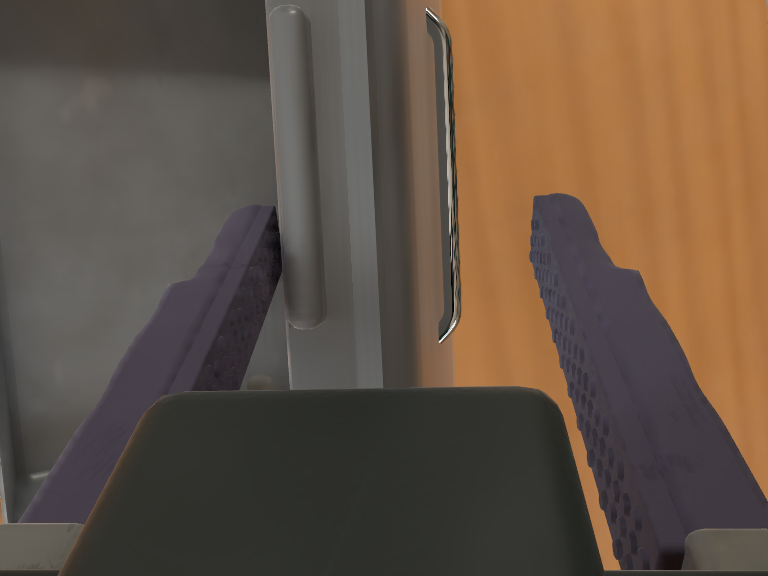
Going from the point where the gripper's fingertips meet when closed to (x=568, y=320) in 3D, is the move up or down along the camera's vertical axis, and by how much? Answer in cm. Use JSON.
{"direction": "down", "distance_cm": 2.0}

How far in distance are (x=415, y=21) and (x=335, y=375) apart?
102mm

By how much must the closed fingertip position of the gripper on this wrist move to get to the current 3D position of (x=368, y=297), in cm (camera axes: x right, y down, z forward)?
(-0.8, 1.6, -1.1)

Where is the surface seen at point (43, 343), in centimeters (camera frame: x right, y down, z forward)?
(-14.5, 2.4, 29.3)

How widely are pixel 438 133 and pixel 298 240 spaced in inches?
3.75

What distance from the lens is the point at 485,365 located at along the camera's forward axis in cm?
43.2

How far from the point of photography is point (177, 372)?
0.357 feet

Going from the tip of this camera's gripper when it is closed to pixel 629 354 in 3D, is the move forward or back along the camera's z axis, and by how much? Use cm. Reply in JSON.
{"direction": "back", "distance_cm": 6.4}

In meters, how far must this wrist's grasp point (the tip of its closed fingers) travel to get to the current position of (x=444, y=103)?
0.075

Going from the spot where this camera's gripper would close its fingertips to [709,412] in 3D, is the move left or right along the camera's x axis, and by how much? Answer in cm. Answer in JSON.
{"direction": "right", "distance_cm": 3.9}

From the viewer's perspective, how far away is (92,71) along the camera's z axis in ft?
0.971

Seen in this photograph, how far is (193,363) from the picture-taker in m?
0.111

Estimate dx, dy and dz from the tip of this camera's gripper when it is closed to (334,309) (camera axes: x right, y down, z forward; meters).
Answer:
(-0.016, 0.019, -0.010)

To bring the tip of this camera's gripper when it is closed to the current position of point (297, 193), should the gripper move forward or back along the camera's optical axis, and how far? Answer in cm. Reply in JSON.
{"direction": "back", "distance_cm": 2.0}

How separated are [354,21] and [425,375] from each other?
0.094m

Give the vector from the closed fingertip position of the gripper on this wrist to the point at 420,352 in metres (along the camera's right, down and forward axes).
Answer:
(0.005, 0.031, 0.013)

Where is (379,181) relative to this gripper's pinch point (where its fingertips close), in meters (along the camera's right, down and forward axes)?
(-0.006, -0.010, -0.012)

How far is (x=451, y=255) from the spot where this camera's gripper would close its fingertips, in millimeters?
65

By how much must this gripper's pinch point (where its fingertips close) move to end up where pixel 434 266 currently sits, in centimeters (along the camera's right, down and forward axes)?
(1.2, 0.7, 5.9)

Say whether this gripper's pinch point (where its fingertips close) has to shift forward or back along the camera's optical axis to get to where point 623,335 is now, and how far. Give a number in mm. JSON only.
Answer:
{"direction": "back", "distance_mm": 59}
